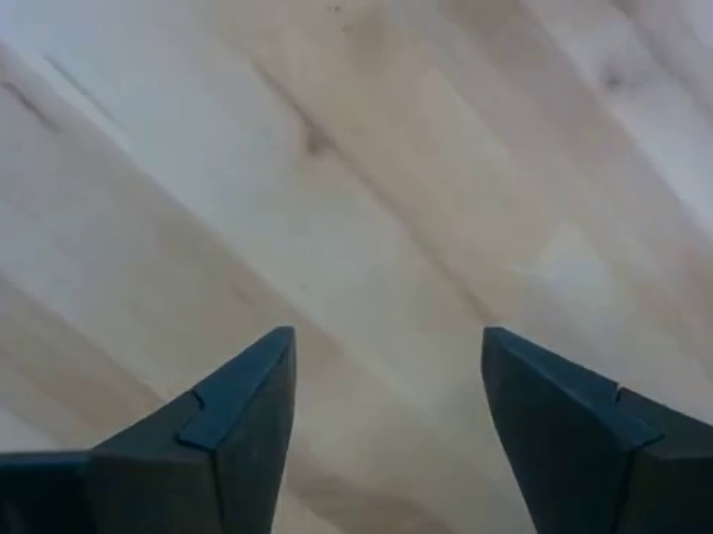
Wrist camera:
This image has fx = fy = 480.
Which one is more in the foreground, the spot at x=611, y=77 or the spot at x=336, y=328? The spot at x=336, y=328
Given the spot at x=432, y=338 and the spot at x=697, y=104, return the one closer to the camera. The spot at x=432, y=338
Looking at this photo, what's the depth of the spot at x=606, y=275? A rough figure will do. Approximately 18 centimetres
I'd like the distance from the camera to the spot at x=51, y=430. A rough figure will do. Approximately 13 centimetres
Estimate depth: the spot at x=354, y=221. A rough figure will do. Approximately 15 centimetres
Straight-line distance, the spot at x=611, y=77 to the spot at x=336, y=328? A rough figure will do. Approximately 14 centimetres
